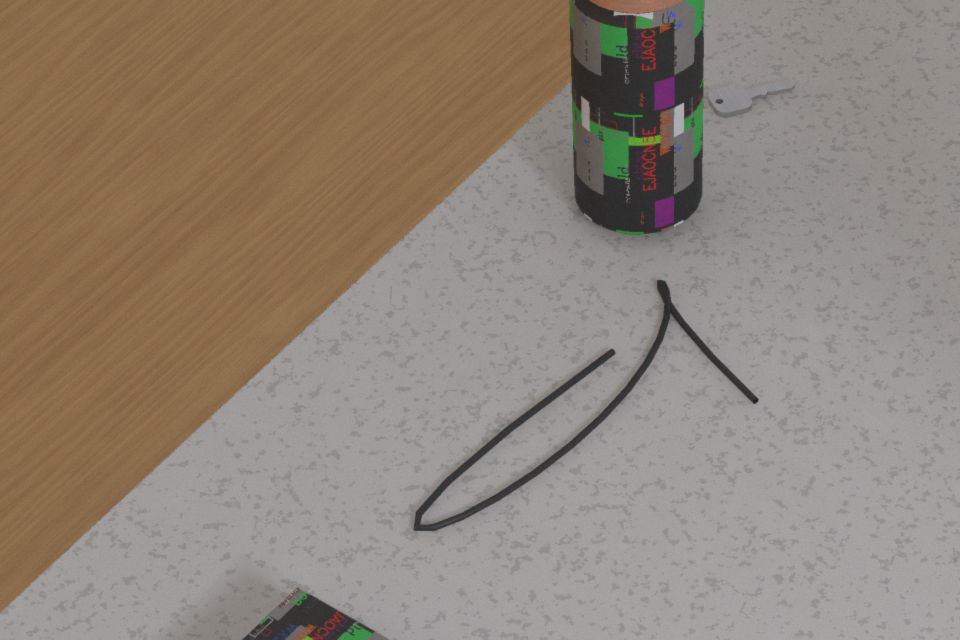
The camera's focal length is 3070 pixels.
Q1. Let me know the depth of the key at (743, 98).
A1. roughly 1.54m

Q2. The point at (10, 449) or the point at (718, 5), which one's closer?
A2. the point at (718, 5)

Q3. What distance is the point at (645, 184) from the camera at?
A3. roughly 1.45m

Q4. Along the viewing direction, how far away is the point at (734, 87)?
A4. roughly 1.55m

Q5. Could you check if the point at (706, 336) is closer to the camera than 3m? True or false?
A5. true

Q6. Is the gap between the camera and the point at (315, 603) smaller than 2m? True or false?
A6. true

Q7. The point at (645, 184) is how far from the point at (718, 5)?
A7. roughly 0.19m

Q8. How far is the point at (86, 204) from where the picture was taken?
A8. roughly 2.85m

